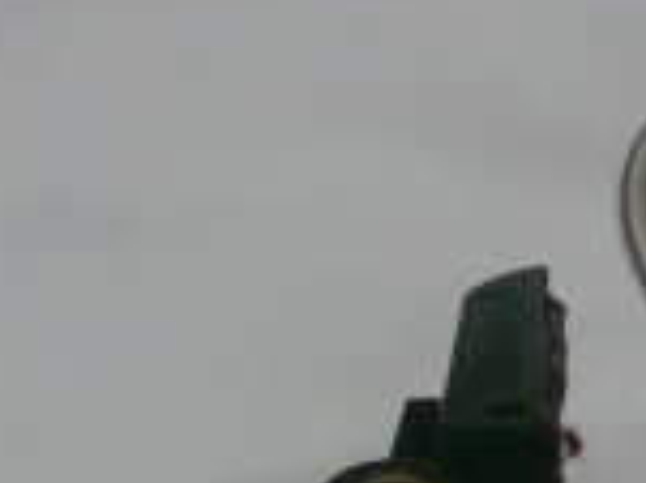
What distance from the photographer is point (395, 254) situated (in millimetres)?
180

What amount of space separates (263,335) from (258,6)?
0.119m

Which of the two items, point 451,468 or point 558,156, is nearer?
point 451,468

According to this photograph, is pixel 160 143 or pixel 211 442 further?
pixel 160 143

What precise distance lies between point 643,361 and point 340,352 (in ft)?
0.173

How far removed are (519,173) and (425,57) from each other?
0.167ft

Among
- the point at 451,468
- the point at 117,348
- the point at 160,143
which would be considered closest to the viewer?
the point at 451,468

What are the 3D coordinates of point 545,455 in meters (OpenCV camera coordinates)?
(0.019, 0.018, 0.077)

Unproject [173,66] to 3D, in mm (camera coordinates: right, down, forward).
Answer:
(-33, -41, 235)

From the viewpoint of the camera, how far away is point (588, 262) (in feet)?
0.573

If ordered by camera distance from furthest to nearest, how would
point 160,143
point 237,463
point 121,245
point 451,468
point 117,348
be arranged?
point 160,143 → point 121,245 → point 117,348 → point 237,463 → point 451,468

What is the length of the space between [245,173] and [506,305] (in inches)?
4.43

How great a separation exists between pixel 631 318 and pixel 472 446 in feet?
0.320

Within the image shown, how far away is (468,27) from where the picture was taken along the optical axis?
245 millimetres

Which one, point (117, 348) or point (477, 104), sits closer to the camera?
point (117, 348)

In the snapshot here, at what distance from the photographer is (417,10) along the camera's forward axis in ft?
0.826

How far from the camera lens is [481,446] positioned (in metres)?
0.075

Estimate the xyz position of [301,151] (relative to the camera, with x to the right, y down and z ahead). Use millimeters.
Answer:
(-4, -19, 207)

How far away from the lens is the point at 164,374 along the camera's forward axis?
0.162 metres

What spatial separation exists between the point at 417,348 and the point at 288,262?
0.033 metres

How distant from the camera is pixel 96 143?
0.700 feet

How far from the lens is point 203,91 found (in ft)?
0.745

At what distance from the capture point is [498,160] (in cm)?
20.1
